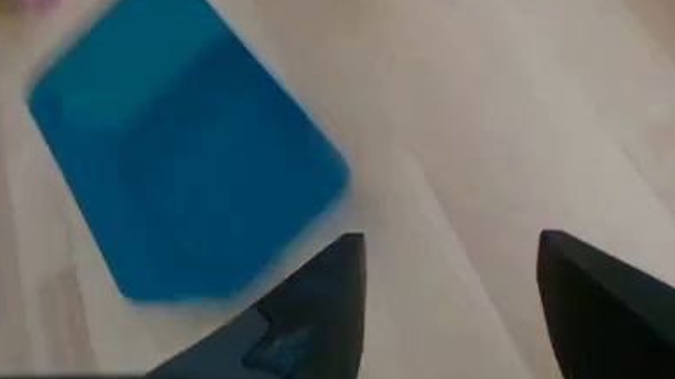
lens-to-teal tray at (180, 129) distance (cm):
38
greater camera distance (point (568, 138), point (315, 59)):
point (315, 59)
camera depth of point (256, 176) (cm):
35
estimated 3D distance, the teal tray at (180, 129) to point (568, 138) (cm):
25
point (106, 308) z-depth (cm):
37
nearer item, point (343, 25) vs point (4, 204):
point (343, 25)
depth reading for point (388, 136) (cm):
32
